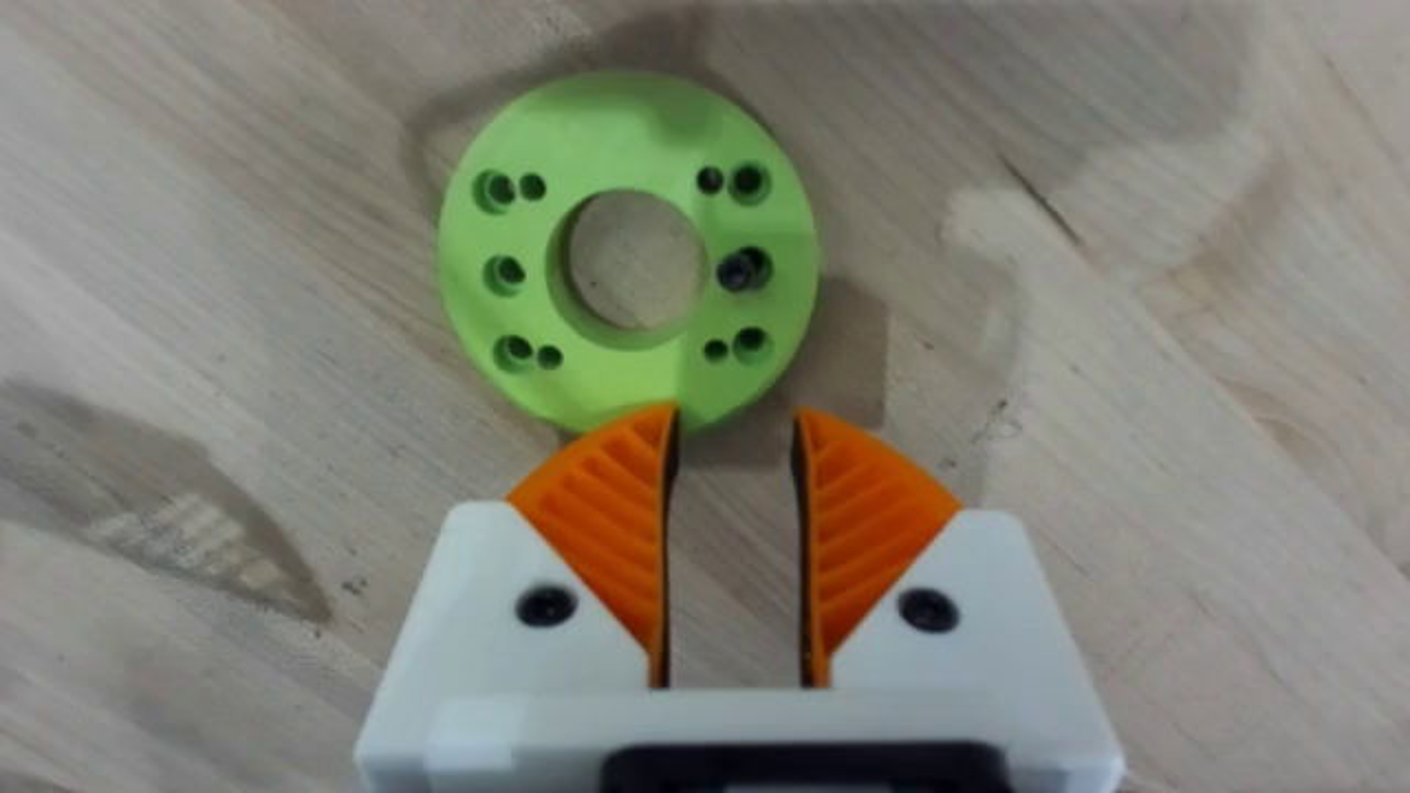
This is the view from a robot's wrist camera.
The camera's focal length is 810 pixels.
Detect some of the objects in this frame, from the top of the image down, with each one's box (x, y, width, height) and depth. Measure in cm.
- green ring: [438, 73, 382, 359], 18.9 cm
- black screw: [716, 251, 42, 42], 18.4 cm
- black screw: [516, 584, 61, 44], 11.2 cm
- black screw: [899, 588, 62, 44], 11.2 cm

